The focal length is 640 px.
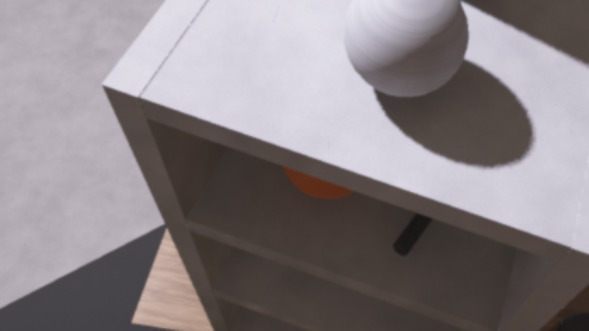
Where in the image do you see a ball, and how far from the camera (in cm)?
[405, 32], 25.7 cm

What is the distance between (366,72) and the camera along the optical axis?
0.904 ft

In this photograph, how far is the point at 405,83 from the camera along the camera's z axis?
27.0cm

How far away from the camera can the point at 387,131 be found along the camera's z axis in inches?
11.53

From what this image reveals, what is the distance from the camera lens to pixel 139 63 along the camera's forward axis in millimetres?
313

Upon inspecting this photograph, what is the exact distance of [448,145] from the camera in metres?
0.289

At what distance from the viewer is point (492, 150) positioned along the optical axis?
0.940ft

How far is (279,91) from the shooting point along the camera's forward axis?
30.5 centimetres

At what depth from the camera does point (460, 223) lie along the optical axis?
0.933 feet
